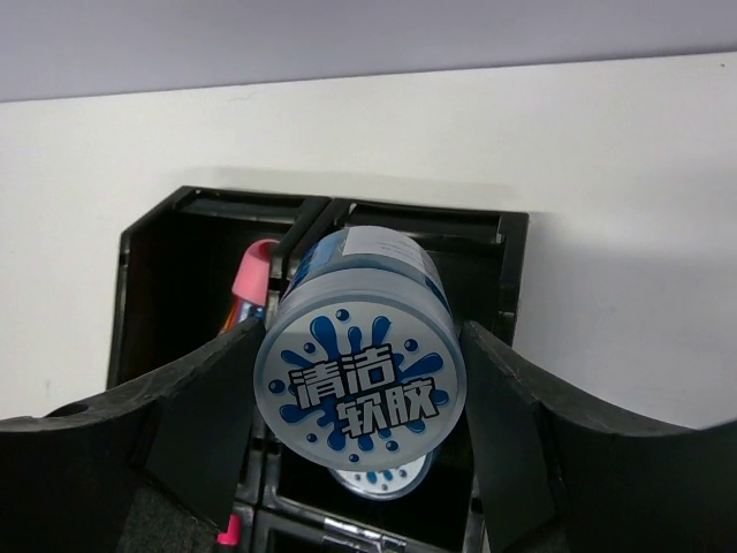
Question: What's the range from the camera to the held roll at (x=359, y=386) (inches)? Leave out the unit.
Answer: 5.2

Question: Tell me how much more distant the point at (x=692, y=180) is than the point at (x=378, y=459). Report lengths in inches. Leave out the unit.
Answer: 4.4

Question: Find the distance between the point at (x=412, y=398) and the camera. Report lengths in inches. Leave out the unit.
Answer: 5.2

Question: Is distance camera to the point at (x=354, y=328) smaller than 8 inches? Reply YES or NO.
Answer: YES.

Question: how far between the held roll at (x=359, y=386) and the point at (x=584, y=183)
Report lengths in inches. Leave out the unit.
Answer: 8.2

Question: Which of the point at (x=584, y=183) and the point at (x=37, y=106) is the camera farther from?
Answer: point at (x=37, y=106)

